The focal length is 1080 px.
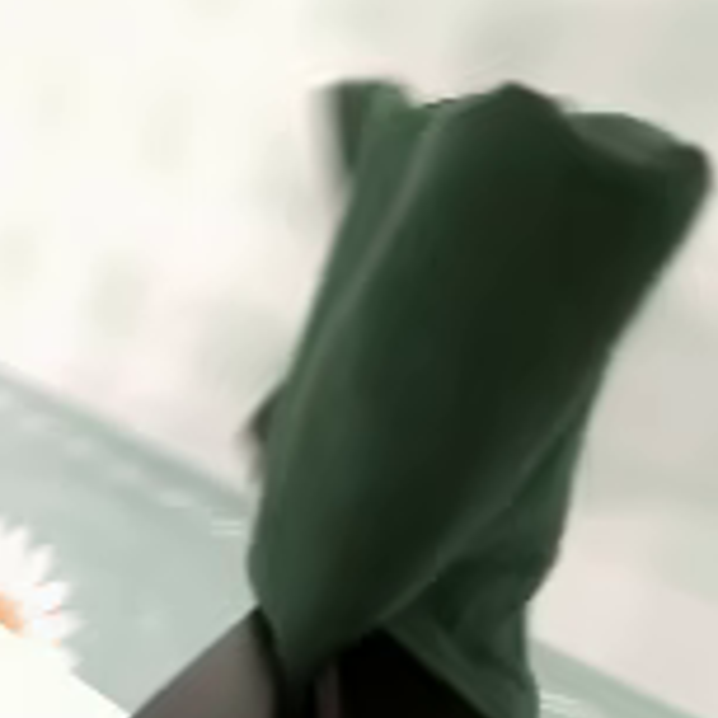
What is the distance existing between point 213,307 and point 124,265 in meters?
0.067

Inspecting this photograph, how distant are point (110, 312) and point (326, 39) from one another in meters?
0.184

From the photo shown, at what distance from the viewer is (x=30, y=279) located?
598 millimetres

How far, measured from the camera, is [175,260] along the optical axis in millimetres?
538

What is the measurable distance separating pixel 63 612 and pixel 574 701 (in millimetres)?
289

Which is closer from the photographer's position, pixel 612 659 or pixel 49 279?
pixel 612 659

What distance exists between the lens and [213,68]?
521 millimetres

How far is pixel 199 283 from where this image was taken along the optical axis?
1.735 feet

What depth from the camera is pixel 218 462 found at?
52.3cm

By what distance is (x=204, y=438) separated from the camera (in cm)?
52.7

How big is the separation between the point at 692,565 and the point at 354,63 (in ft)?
0.819

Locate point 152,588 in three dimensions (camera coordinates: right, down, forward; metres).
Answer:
(-0.106, 0.119, 0.544)

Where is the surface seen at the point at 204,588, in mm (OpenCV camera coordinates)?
(-77, 114, 526)

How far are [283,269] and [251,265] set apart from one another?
0.020 metres

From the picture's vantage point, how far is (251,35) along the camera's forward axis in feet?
1.658

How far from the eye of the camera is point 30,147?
0.596 meters

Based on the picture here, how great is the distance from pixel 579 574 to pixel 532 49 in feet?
0.674

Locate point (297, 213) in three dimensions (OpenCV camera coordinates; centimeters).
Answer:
(-2.8, -6.6, 49.4)

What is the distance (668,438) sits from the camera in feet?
1.338

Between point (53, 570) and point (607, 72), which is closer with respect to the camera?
point (607, 72)

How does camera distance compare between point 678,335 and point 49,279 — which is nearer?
point 678,335
